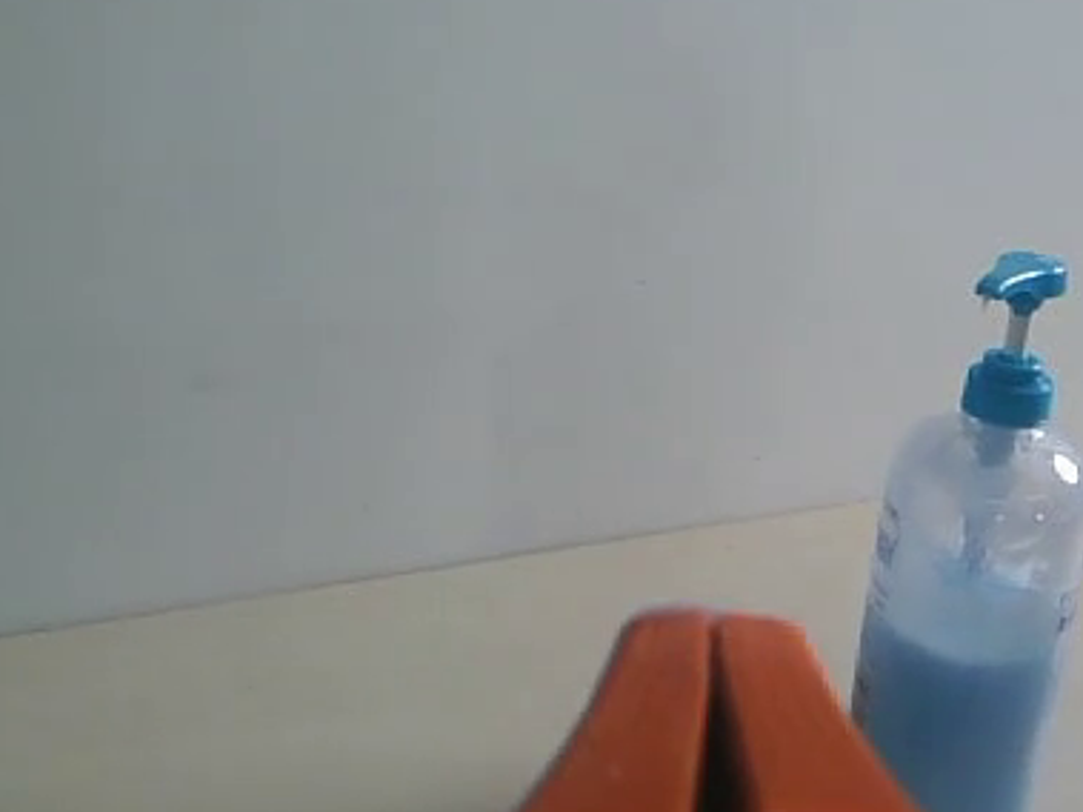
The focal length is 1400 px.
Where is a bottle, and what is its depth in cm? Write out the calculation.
Pixel: (990, 493)
Edges: (877, 526), (1081, 571)
Span in the image = √((1081 - 877)² + (571 - 526)²) = 209 px
Actual span ≈ 8.4 cm
Depth = focal length · actual span / span in the image = 1400 · 8.4 / 209 = 56.3 cm
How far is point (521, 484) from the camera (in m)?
0.791
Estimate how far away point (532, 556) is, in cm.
81.3
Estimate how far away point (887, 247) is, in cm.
84.6
